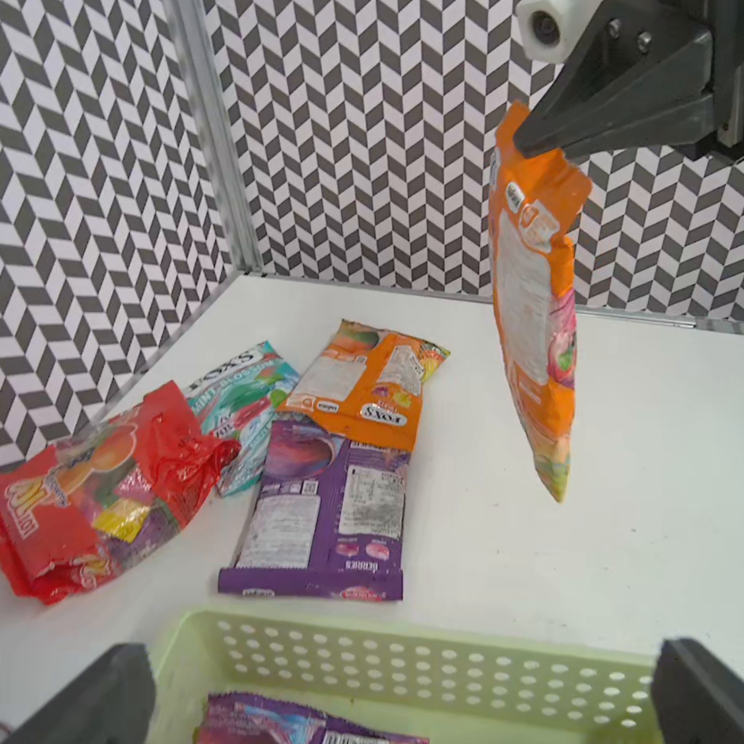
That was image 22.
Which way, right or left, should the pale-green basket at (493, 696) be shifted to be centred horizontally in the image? Left.
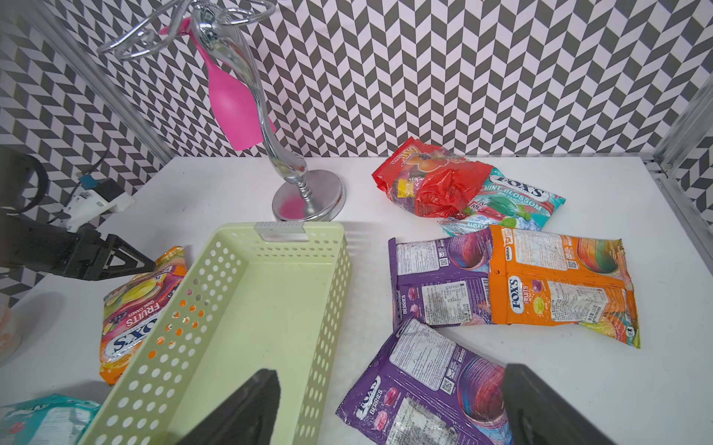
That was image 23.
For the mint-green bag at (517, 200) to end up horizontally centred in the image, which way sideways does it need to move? Left.
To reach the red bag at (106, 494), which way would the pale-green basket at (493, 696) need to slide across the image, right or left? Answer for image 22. Left.
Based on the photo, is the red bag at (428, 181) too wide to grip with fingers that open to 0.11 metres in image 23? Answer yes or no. Yes.
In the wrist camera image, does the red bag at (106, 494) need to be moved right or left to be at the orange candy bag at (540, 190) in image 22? Right.
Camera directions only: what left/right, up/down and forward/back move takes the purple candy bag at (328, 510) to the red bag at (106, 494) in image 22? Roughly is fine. 0.17 metres to the left / 0.02 metres up / 0.03 metres back.
